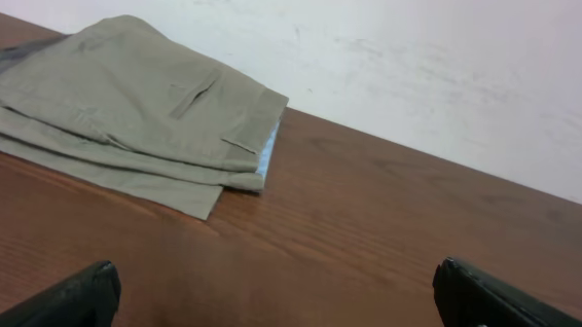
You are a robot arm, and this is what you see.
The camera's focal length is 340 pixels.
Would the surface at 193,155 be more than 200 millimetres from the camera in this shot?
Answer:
Yes.
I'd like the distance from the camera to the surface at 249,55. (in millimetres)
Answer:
556 millimetres.
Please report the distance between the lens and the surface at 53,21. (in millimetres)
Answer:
557 millimetres.
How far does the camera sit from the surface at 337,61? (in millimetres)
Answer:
553 millimetres.
